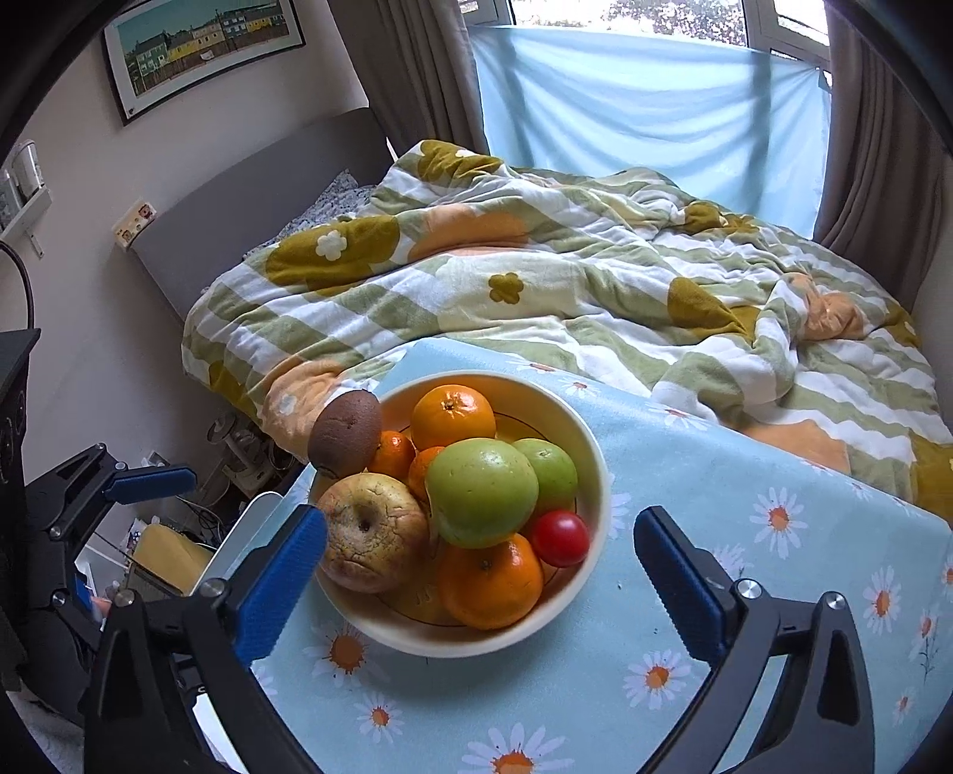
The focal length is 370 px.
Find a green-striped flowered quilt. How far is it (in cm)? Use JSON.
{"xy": [596, 280], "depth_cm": 60.2}
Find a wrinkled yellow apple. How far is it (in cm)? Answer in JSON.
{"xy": [373, 531], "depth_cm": 18.2}
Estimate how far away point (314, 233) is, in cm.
73.8
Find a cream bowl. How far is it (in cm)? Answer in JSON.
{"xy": [587, 441], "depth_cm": 22.1}
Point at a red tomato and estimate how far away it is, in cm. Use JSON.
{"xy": [560, 537], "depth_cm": 17.8}
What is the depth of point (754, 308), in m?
0.539
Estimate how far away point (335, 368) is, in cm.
66.0
